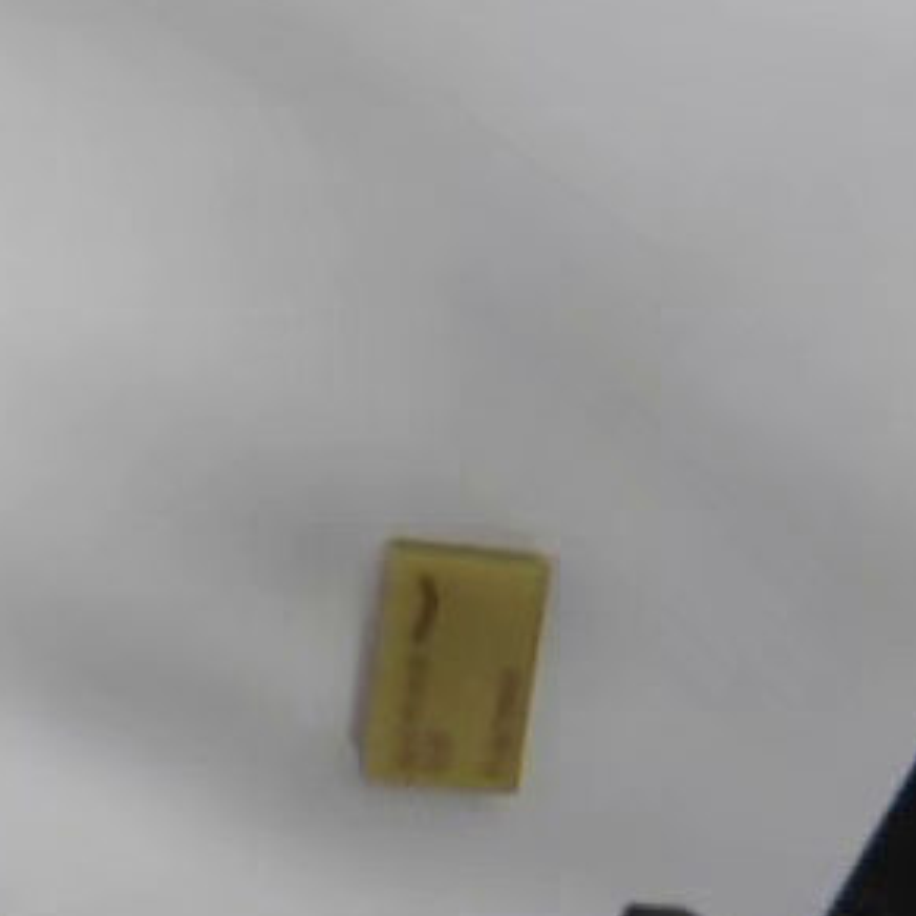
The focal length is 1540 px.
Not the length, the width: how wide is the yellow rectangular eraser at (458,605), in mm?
21 mm
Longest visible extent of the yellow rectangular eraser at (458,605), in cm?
3 cm
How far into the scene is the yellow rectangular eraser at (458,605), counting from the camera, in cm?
20 cm
